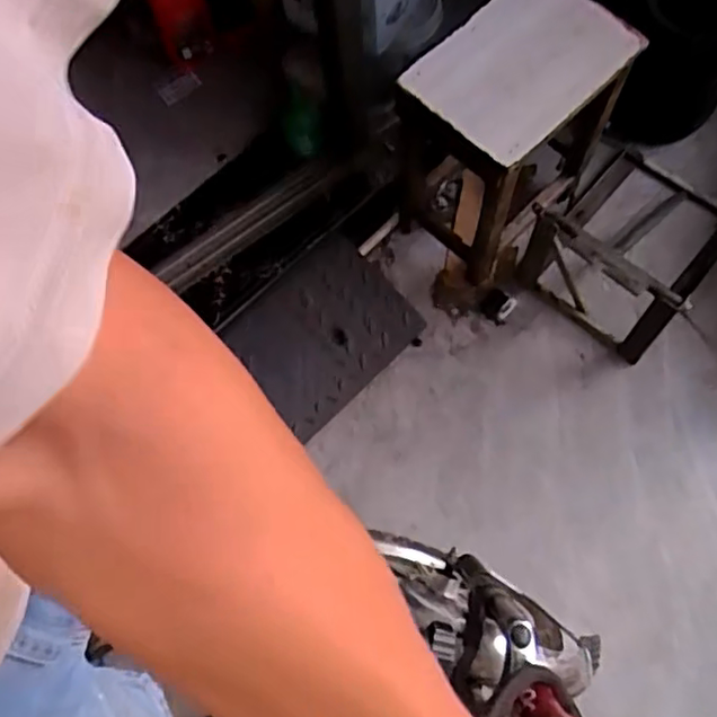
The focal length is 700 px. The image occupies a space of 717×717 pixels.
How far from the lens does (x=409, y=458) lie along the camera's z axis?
123.0 cm

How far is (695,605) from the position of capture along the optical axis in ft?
3.78

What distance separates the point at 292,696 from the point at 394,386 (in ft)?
3.39

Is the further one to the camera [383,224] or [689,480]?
[383,224]

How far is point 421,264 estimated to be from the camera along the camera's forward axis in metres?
1.38

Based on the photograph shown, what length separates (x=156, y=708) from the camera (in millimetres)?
734

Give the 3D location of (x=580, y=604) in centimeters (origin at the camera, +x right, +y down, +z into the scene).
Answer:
(36.7, 40.8, 117.4)

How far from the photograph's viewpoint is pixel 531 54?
1023 millimetres

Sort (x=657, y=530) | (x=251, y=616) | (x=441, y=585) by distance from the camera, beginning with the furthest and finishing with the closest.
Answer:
(x=657, y=530) → (x=441, y=585) → (x=251, y=616)

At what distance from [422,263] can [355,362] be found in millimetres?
250

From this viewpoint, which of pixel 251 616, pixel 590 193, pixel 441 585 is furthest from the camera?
pixel 590 193

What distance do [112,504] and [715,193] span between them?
145.4cm

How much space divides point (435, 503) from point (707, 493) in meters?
0.47

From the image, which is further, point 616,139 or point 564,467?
point 616,139

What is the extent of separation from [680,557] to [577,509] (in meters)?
0.18

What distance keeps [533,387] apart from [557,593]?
1.167ft

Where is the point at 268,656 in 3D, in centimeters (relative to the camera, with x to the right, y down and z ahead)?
(-2.7, 9.1, 21.5)

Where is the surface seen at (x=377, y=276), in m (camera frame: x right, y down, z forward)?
(0.036, -0.161, 1.369)

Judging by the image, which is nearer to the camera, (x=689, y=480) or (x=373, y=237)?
(x=689, y=480)

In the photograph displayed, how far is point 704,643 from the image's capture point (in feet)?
3.70

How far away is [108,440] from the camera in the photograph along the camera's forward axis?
0.571 ft

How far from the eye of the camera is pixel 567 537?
1.22 m

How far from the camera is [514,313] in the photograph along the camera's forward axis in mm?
1330
